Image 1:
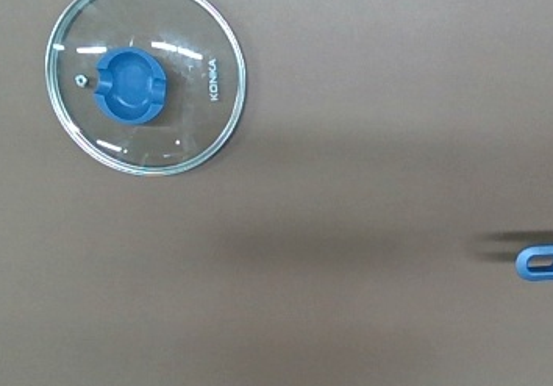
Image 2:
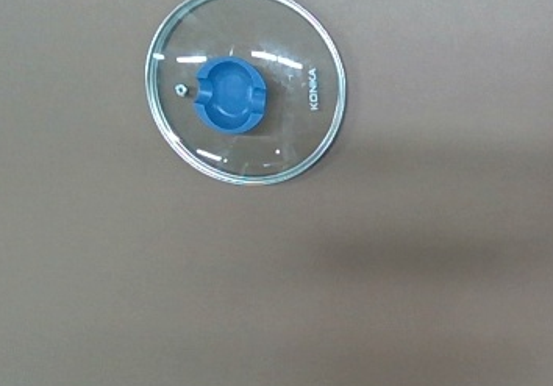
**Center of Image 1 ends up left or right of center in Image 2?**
Right.

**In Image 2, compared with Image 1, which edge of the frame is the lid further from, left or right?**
Left.

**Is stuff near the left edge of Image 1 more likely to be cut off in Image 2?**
No.

